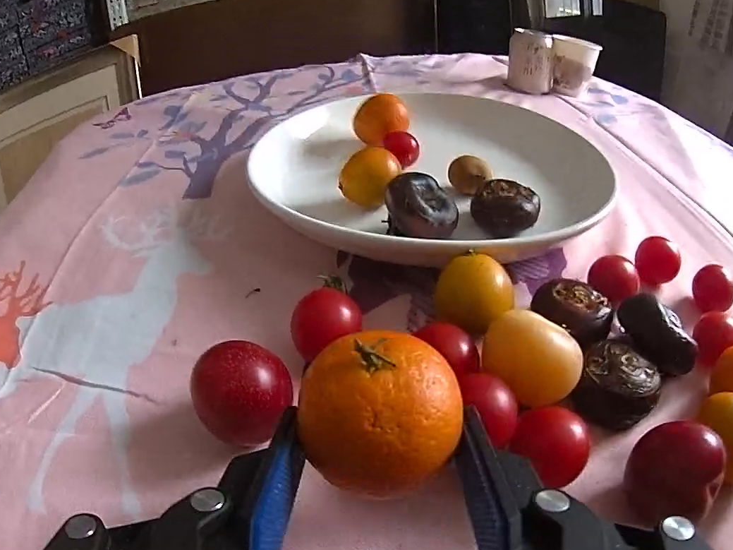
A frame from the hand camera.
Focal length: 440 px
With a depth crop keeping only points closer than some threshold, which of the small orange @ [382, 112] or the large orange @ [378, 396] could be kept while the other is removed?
the large orange
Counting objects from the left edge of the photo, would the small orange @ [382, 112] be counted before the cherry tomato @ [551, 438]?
yes
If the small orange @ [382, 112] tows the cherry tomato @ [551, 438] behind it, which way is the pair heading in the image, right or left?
left
